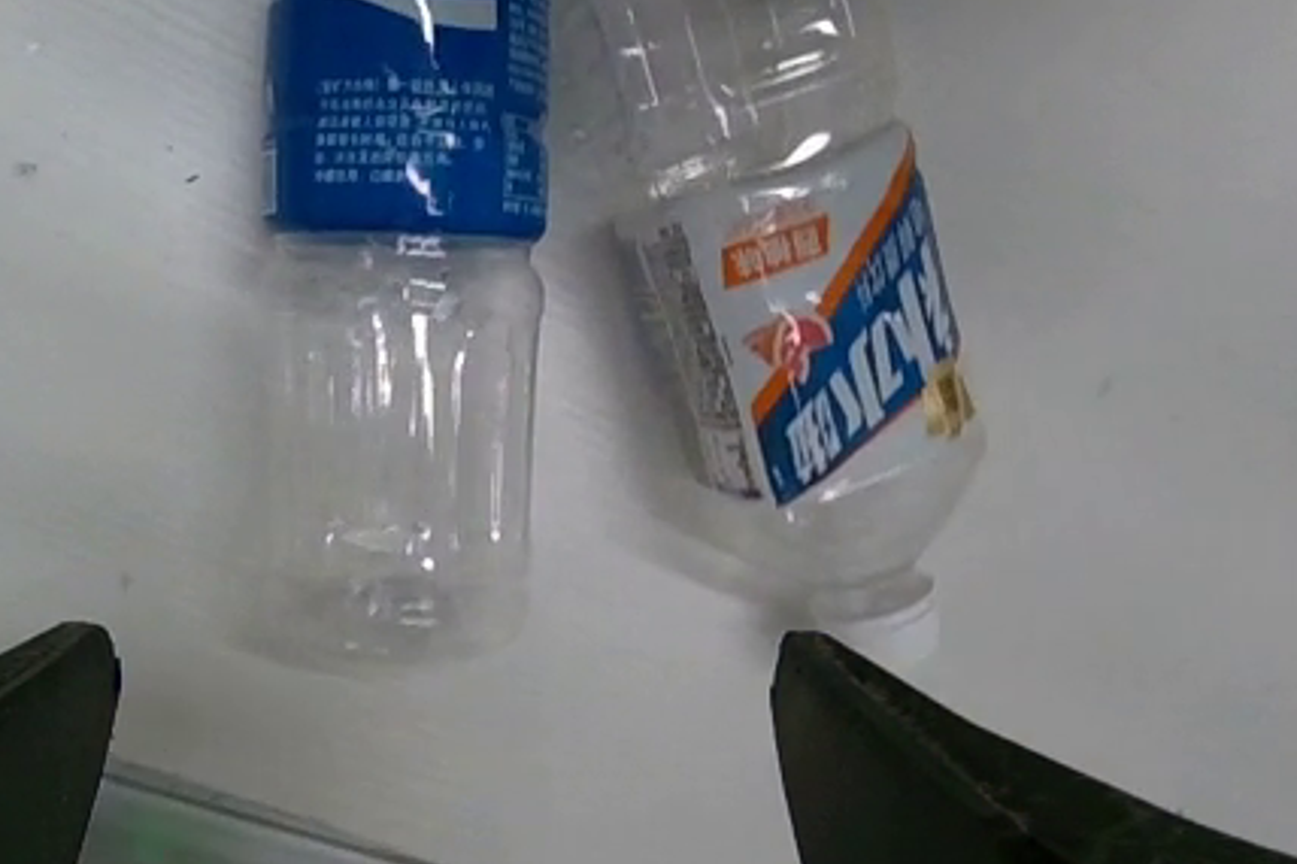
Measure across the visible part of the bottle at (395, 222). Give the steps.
Actual size ≈ 6.0 cm
Endpoints: (268, 218), (544, 227)
Size in pixels = √((544 - 268)² + (227 - 218)²) = 276 px
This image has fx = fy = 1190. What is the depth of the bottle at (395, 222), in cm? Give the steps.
Distance = focal length · actual size / size in pixels = 1190 · 6.0 / 276 = 25.9 cm
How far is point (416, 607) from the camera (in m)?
0.29
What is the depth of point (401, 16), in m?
0.24
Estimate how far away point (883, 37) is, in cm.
26.1
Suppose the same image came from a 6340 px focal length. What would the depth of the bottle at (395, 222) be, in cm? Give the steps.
Distance = focal length · actual size / size in pixels = 6340 · 6.0 / 276 = 137.8 cm
